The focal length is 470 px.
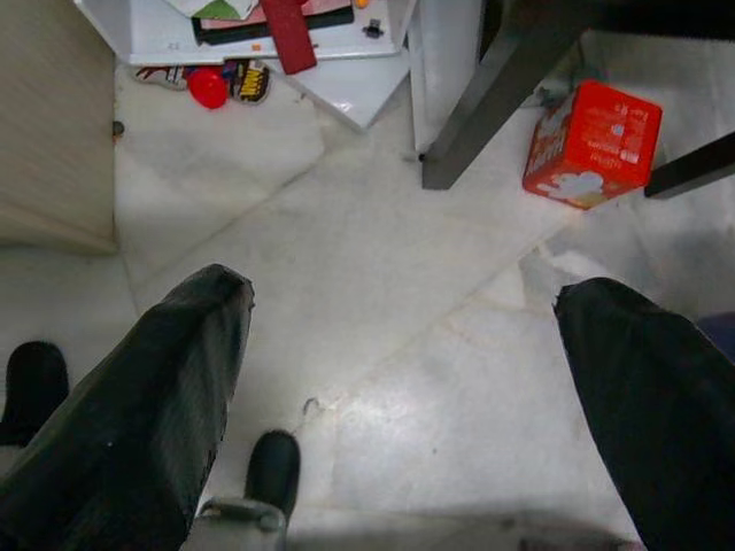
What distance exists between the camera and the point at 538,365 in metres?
0.681

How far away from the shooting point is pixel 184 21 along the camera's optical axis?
0.607 meters

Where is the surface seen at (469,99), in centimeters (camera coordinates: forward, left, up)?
(45.3, -9.8, 16.3)

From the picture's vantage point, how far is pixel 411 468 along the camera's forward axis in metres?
0.636

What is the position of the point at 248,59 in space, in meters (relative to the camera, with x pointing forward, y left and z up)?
(0.655, 0.167, 0.293)

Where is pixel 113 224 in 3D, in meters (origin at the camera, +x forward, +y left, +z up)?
(0.642, 0.350, 0.060)

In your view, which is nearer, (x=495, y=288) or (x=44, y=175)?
(x=44, y=175)

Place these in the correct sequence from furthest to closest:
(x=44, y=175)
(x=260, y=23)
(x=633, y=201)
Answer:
(x=633, y=201) → (x=260, y=23) → (x=44, y=175)

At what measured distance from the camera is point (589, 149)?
1.930 ft

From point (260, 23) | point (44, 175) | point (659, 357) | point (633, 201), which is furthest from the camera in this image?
point (633, 201)

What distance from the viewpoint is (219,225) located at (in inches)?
25.71

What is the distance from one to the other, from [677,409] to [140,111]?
723mm

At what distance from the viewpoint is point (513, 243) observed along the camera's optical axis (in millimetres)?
695

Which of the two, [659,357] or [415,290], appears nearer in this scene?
[659,357]

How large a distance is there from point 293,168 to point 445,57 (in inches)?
10.17

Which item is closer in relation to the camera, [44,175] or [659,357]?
[659,357]

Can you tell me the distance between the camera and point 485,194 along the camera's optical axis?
27.40 inches

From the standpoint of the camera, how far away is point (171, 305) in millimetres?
76

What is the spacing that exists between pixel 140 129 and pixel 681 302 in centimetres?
83.9

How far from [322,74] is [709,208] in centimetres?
63.4

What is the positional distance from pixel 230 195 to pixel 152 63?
0.640 ft

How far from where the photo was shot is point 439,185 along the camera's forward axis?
26.23 inches

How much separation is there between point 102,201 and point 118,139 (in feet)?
0.290
